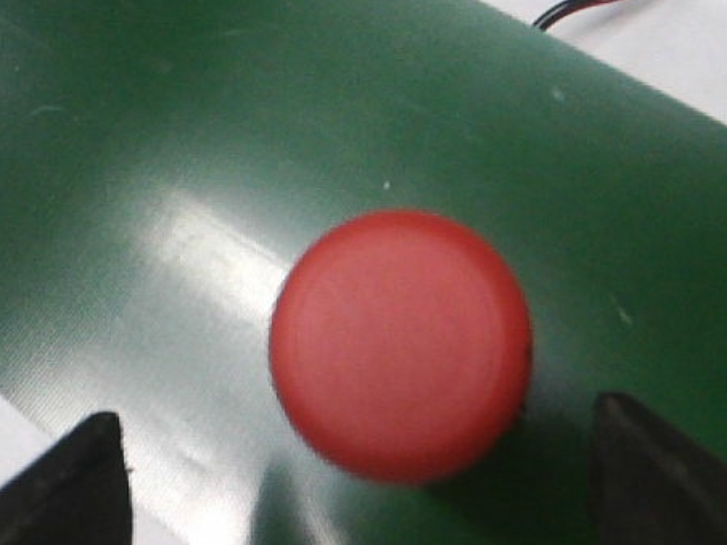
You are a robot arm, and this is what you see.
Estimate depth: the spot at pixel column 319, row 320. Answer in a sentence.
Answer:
As far as I can tell, the spot at pixel column 319, row 320 is 10.8 centimetres from the camera.
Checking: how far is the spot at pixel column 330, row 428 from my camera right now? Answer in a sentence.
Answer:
The distance between the camera and the spot at pixel column 330, row 428 comes out to 10.5 centimetres.
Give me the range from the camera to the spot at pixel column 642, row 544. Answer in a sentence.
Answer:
The spot at pixel column 642, row 544 has a depth from the camera of 10.1 centimetres.
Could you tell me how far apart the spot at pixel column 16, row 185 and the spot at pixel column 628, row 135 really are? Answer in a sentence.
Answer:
The real-world distance between the spot at pixel column 16, row 185 and the spot at pixel column 628, row 135 is approximately 15.5 centimetres.
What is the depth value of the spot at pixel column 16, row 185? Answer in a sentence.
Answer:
Along the camera's viewing axis, the spot at pixel column 16, row 185 is 20.7 centimetres out.
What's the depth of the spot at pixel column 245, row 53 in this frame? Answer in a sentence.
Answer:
Seen from the camera, the spot at pixel column 245, row 53 lies at a depth of 20.7 centimetres.
